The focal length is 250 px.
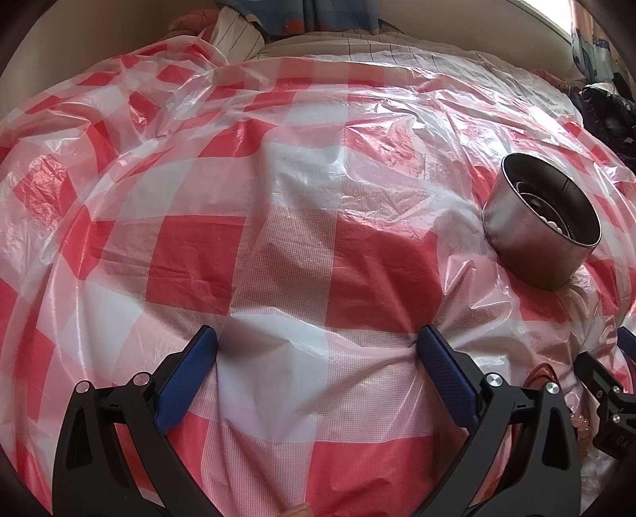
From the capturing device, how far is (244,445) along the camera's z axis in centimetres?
7.2

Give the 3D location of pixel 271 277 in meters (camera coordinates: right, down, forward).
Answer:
(-0.019, 0.008, 0.105)

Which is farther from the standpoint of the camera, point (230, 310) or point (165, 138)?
point (165, 138)

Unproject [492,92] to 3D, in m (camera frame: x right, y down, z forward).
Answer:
(0.363, -0.344, 0.314)

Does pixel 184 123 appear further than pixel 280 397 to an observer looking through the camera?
Yes

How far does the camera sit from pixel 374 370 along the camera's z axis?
0.285 ft

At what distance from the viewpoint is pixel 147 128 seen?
0.242 meters

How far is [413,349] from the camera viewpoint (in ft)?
0.318

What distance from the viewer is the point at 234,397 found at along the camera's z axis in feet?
0.272

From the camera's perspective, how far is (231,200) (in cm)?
13.5

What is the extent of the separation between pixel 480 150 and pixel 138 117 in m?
0.418

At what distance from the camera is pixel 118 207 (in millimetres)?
146

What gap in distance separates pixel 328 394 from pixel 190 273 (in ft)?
0.298

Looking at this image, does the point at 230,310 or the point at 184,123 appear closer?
the point at 230,310

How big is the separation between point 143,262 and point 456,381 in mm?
166

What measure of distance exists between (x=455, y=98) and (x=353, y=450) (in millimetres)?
419

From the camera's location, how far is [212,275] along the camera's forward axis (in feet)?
0.384

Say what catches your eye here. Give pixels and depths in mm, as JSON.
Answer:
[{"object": "checked plastic sheet", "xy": [278, 247], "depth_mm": 109}]
